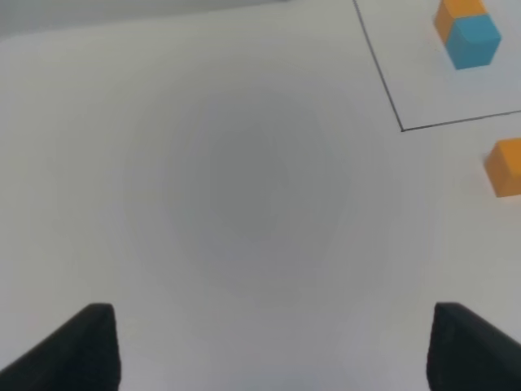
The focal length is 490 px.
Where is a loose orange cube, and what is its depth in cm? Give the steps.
Location: (506, 167)
Edge pixels: (502, 140), (502, 196)
Span in the image = 196 - 140 = 56 px
Physical span ~ 5.1 cm
Depth = focal length * physical span / span in the image = 490 * 5.1 / 56 = 44.6 cm
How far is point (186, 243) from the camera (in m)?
0.458
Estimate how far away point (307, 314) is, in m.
0.417
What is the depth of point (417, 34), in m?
0.576
